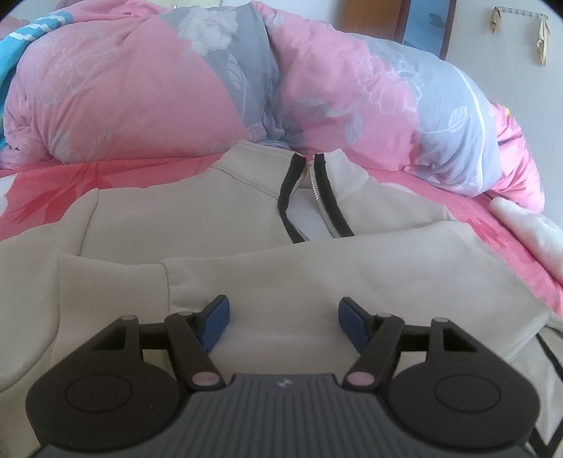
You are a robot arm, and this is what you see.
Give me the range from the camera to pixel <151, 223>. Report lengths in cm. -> 17.7 cm
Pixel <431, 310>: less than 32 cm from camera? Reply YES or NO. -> YES
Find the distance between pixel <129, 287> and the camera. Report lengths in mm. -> 129 mm
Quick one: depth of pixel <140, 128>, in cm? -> 27.0 cm
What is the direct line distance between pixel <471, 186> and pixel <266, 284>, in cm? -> 51.5 cm
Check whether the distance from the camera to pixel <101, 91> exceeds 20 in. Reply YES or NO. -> NO
